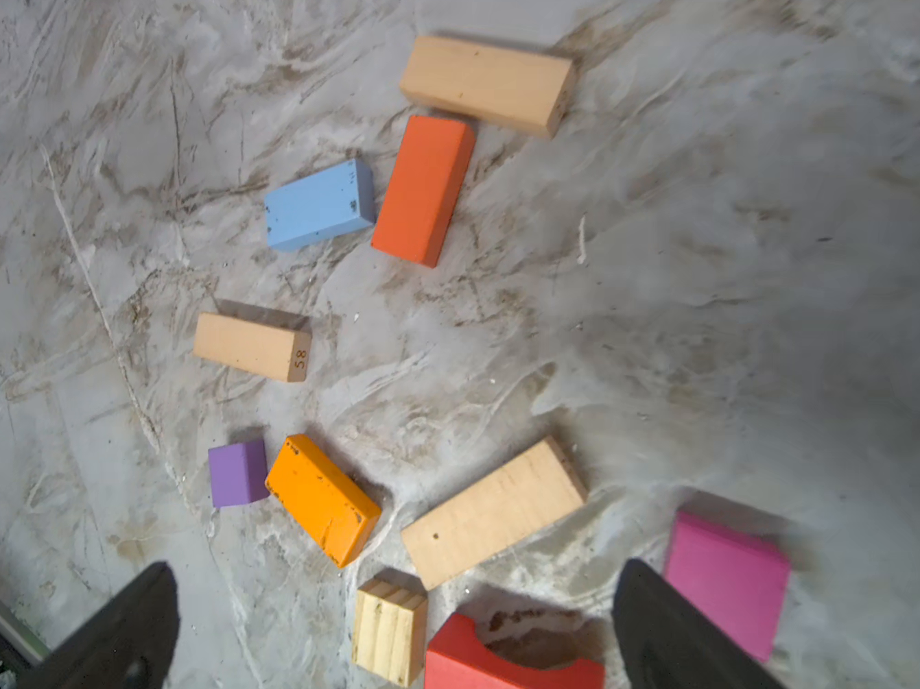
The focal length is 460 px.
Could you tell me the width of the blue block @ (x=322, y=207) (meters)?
0.032 meters.
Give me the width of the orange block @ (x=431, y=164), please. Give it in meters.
0.032 meters.
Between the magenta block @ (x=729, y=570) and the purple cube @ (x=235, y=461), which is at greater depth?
The purple cube.
